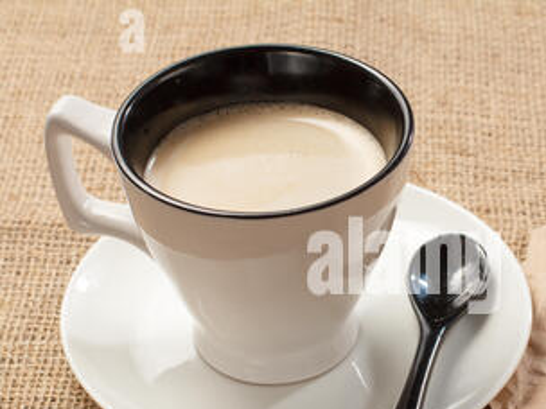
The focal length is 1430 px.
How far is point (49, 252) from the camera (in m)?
0.543
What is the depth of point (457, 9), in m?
0.695
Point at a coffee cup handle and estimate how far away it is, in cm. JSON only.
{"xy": [69, 180], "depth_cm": 46.8}
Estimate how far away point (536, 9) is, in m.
0.694
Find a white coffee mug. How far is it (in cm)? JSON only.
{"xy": [239, 246], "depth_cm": 42.4}
